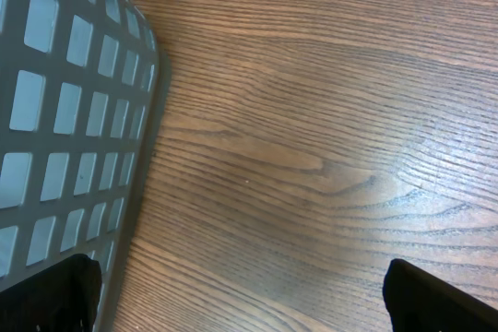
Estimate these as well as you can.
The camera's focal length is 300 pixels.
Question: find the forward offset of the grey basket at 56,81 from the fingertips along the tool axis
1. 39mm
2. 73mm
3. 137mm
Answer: 2

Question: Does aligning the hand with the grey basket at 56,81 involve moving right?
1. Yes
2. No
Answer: 2

